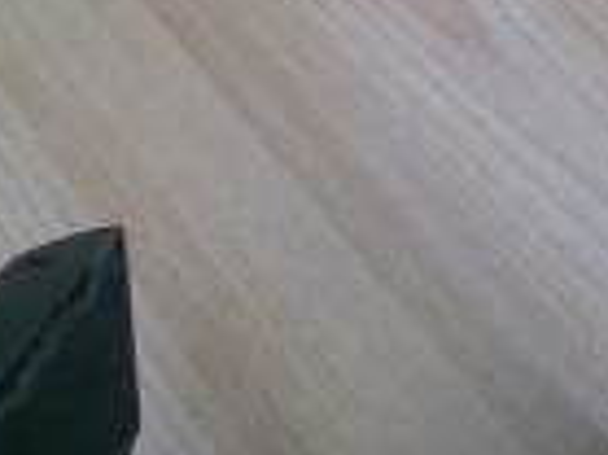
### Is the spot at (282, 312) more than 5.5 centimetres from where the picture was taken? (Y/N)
Y.

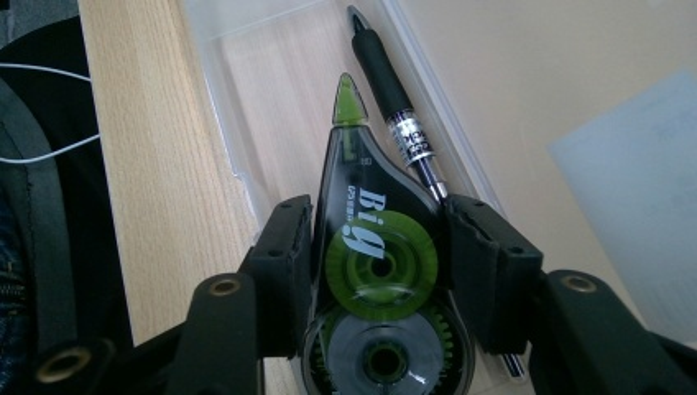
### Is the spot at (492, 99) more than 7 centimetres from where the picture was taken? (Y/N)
Y.

